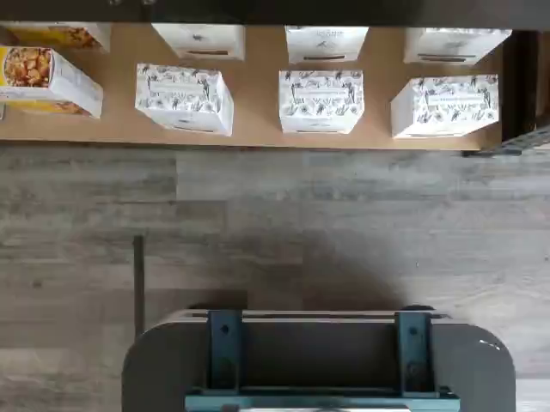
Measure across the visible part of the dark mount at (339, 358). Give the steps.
Physical size ≈ 49.9 cm
Endpoints: (125, 358), (511, 358)
Size in pixels = 511 - 125 = 386 px
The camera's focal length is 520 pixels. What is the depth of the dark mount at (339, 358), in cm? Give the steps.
Depth = focal length × physical size / size in pixels = 520 × 49.9 / 386 = 67.2 cm
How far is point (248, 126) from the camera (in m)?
0.94
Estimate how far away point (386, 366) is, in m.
0.67
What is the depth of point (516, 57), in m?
0.91
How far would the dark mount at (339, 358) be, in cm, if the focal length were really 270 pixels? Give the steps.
Depth = focal length × physical size / size in pixels = 270 × 49.9 / 386 = 34.9 cm
